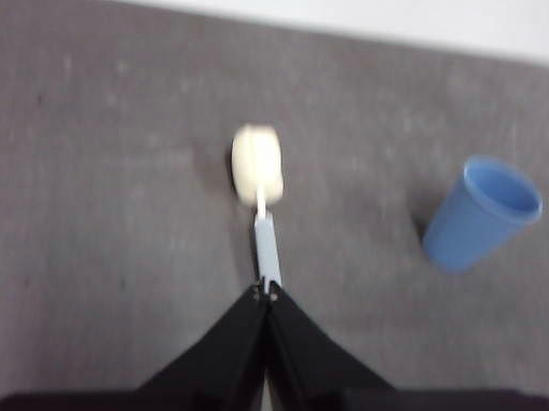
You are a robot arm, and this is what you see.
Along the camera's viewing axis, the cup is 488 mm out.
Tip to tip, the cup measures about 130 mm.
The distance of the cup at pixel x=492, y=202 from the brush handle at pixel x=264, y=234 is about 229 mm.
